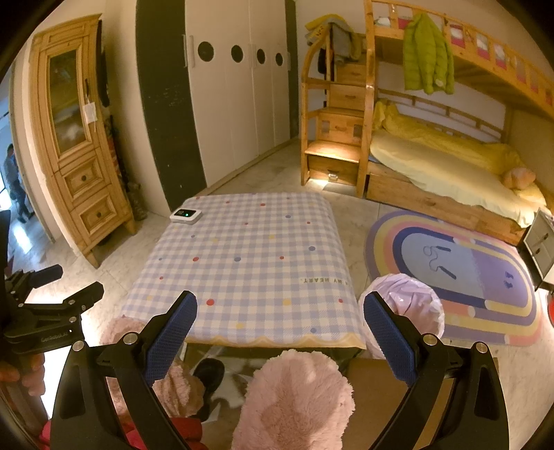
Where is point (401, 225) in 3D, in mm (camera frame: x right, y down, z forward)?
(773, -61, 1207)

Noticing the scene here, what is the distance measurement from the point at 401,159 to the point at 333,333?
1.288m

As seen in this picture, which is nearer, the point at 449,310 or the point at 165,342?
the point at 165,342

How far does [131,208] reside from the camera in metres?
1.336

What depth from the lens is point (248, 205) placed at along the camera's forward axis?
63.3cm

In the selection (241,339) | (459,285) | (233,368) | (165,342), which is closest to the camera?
(165,342)

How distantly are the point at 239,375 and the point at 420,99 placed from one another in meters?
3.018

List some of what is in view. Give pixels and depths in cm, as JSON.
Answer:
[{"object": "pale purple bag", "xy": [405, 305], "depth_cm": 57.9}, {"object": "black shoe", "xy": [208, 377], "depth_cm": 55.9}, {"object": "rainbow rug", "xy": [461, 277], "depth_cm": 83.9}]

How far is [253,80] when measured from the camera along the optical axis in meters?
1.597

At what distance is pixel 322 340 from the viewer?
0.308 m

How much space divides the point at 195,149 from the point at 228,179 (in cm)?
47.3

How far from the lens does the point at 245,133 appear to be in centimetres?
178.9

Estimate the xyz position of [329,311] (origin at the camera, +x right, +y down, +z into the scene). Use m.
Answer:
(0.086, 0.132, 0.346)

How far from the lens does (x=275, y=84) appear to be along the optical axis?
6.254 ft

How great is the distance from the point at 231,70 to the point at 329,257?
1.701 meters

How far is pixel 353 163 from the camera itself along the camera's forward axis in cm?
148.0

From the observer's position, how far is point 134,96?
2.702 feet

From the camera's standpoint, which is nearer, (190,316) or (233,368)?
(190,316)
